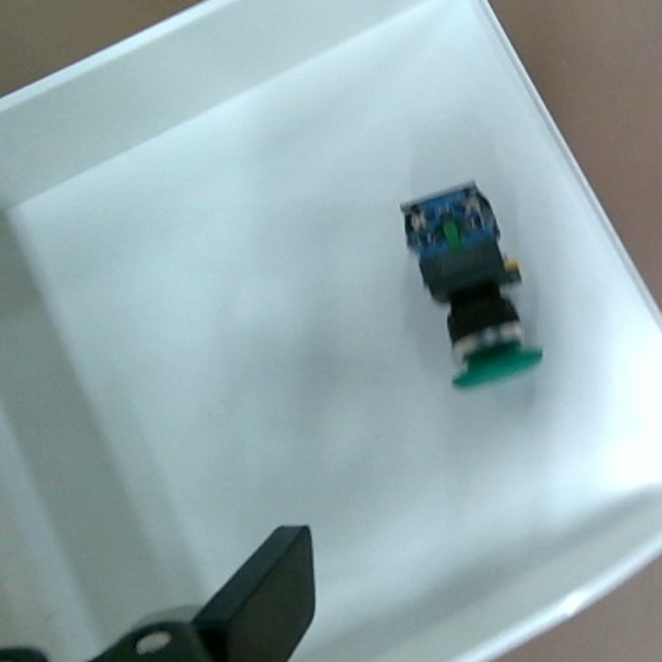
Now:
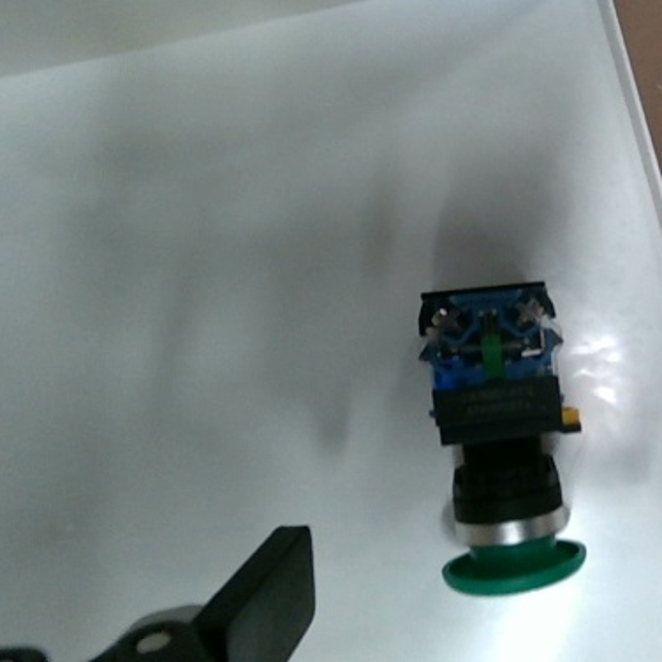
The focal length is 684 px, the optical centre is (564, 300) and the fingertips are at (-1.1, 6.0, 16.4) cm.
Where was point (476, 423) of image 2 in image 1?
[449, 276]
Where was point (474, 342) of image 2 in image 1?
[439, 229]
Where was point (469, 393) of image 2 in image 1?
[440, 259]
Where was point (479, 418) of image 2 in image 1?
[450, 272]
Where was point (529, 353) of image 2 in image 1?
[474, 227]
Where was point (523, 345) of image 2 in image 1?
[470, 224]
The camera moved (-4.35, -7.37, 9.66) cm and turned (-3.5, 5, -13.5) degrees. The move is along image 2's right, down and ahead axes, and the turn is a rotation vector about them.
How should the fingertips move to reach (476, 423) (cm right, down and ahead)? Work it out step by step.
In image 1: (449, 276)
Lens distortion: small
Corrected for the turn = (449, 276) rotated by (3.5, -5, 13.5) degrees = (400, 200)
Parallax in y = 200 - 423 = -223 px
Pixels from centre = 200 - 300 = -100 px
Depth = (focal length · move down - pixels from centre · move ahead) / parallax = (684 · (-7.37) - (-100) · 9.66) / (-223) = (-5041.08 - (-966)) / (-223) = -4075.08 / (-223) = 18.3 cm
Right of the camera = (x - centre x) · depth / focal length = (476 - 564) · 18.3 / 684 = -2.4 cm
Down from the camera = (y - centre y) · depth / focal length = (423 - 300) · 18.3 / 684 = 3.3 cm
From the fingertips = (right, down, depth) - fingertips = (-2.4, 3.3, 18.3) - (-1.1, 6.0, 16.4) = (-1.3, -2.7, 1.9) cm
Would closing now pinch that exact spot? no
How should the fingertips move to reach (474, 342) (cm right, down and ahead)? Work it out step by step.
In image 1: (439, 229)
Lens distortion: small
Corrected for the turn = (439, 229) rotated by (3.5, -5, 13.5) degrees = (401, 150)
Parallax in y = 150 - 342 = -192 px
Pixels from centre = 150 - 300 = -150 px
Depth = (focal length · move down - pixels from centre · move ahead) / parallax = (684 · (-7.37) - (-150) · 9.66) / (-192) = (-5041.08 - (-1449)) / (-192) = -3592.08 / (-192) = 18.7 cm
Right of the camera = (x - centre x) · depth / focal length = (474 - 564) · 18.7 / 684 = -2.5 cm
Down from the camera = (y - centre y) · depth / focal length = (342 - 300) · 18.7 / 684 = 1.1 cm
From the fingertips = (right, down, depth) - fingertips = (-2.5, 1.1, 18.7) - (-1.1, 6.0, 16.4) = (-1.4, -4.9, 2.3) cm
Would closing now pinch that exact spot? no
